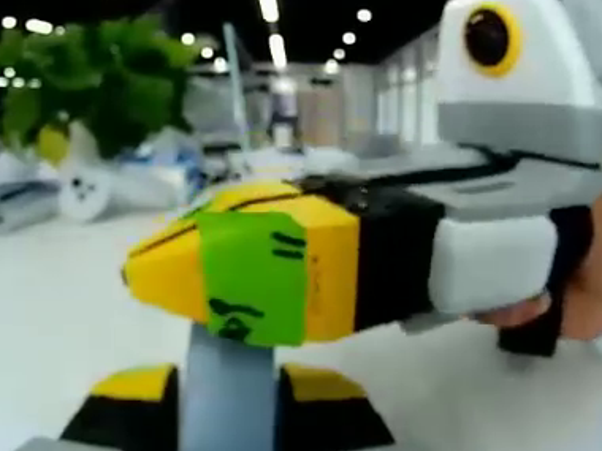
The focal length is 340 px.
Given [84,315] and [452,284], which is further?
[84,315]

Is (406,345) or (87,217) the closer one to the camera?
(406,345)

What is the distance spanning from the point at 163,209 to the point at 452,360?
34.1 centimetres

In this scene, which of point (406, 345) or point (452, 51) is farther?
point (406, 345)

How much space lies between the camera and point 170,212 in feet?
1.215

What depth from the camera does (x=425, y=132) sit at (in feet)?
16.570

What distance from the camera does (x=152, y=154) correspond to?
401 millimetres

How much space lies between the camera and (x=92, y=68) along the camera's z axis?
0.287 meters

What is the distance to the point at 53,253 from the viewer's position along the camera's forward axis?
22.6 cm

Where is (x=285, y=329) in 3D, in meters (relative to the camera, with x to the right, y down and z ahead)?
(-0.002, 0.020, 0.061)

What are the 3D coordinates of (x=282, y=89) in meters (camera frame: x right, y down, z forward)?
(-0.272, -2.477, 5.812)

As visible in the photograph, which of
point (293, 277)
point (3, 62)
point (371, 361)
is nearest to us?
point (293, 277)

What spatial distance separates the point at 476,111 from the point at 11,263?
31.9cm

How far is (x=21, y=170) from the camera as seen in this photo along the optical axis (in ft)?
1.600

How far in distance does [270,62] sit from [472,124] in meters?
6.022

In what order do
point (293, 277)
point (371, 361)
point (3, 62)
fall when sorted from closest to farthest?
point (293, 277)
point (371, 361)
point (3, 62)

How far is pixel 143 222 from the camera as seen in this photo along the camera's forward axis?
1.080ft

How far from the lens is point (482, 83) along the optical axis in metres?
0.104

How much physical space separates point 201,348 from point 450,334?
15.0 cm

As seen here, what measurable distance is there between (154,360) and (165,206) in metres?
0.271

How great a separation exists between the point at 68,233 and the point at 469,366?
1.139 ft

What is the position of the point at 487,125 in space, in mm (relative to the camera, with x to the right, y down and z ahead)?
(72, -35, 109)

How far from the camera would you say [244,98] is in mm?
518
